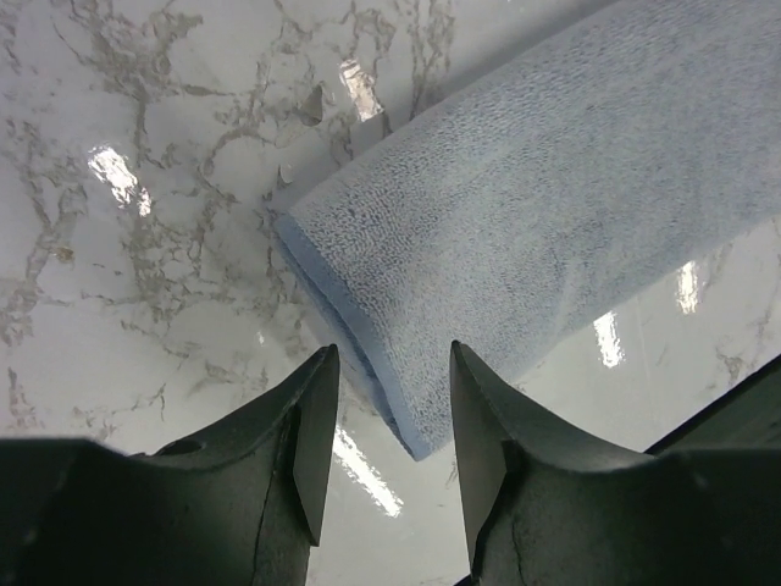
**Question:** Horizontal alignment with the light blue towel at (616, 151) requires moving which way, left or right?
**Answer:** right

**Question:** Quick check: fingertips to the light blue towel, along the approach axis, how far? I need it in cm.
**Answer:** about 8.6 centimetres

